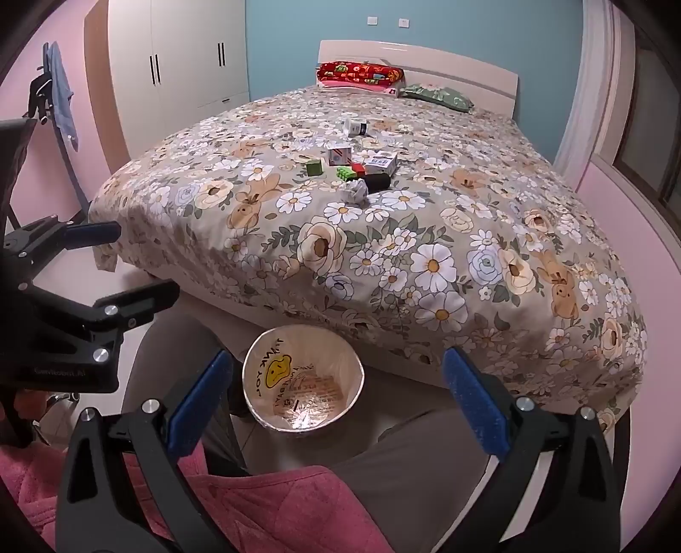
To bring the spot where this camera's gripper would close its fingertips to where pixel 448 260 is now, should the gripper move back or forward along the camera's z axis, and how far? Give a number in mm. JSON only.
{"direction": "forward", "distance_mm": 242}

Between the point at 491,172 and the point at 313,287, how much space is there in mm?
630

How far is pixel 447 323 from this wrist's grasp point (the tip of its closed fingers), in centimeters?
29.9

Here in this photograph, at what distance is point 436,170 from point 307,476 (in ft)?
2.170

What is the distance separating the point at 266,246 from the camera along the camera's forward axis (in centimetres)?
43.5

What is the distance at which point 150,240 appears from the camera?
0.602 m

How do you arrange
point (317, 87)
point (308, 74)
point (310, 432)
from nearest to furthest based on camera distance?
point (310, 432) → point (317, 87) → point (308, 74)

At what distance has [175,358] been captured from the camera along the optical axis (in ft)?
1.072

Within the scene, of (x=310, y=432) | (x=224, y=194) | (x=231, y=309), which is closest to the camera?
(x=310, y=432)

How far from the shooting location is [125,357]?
77.3 cm

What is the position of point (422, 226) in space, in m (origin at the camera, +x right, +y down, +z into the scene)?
(0.137, -0.085, 0.401)

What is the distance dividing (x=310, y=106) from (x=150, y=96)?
55.08 inches

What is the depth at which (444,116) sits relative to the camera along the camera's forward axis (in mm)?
1184

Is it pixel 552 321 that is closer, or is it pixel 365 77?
pixel 552 321

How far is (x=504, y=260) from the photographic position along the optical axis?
0.366 m

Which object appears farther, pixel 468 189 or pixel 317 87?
pixel 317 87

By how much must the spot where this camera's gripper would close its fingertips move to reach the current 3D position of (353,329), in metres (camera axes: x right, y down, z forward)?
(0.032, 0.065, 0.390)

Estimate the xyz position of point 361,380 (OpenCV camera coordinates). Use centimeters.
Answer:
(4.8, 20.0, 49.0)

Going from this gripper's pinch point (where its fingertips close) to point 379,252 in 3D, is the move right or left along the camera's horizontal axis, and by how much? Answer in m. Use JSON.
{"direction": "right", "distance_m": 0.063}

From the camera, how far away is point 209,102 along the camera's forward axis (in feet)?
6.076

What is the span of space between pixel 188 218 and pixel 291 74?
8.115ft

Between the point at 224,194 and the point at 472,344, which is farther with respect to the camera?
the point at 224,194

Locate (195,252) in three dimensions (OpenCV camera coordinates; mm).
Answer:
(-307, -57, 506)

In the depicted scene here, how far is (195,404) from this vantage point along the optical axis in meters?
0.075

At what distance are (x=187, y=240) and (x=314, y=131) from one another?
1.839 ft

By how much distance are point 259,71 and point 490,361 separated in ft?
10.156

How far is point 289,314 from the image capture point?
0.588m
